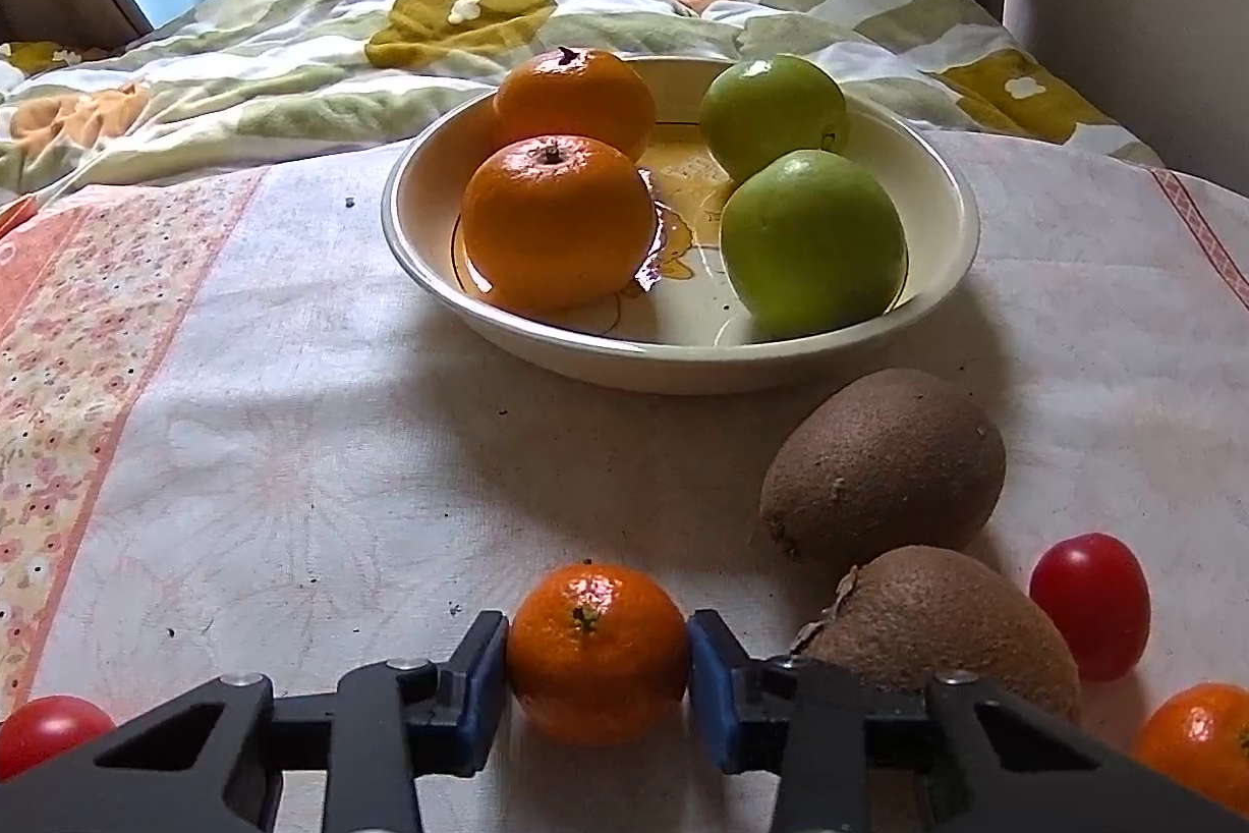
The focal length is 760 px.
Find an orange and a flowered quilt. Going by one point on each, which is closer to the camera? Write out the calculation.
Orange: at (594, 644), depth ≈ 12.2 cm
Flowered quilt: at (278, 69), depth ≈ 84.6 cm
Compare the depths: 12.2 < 84.6
Closer to the camera: orange
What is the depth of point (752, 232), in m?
0.196
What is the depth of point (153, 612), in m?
0.178
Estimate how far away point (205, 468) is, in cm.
21.0
